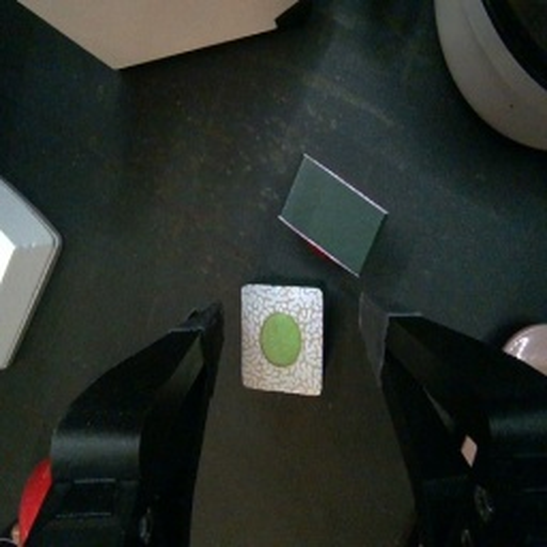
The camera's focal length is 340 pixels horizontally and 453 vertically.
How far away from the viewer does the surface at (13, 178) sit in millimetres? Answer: 215mm
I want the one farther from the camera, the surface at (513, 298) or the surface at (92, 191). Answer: the surface at (92, 191)
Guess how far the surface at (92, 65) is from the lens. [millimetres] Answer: 197mm
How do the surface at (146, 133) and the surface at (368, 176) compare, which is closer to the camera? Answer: the surface at (368, 176)
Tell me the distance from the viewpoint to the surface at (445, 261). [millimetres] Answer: 157mm
